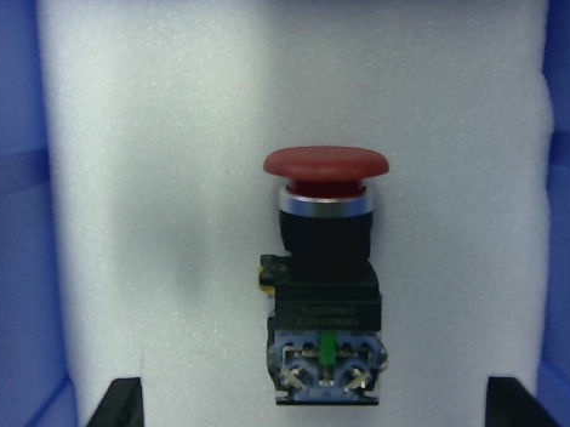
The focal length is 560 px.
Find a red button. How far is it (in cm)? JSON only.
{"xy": [319, 171], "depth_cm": 16.1}
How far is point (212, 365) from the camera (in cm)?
20.4
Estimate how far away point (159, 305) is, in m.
0.20
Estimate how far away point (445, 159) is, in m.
0.19
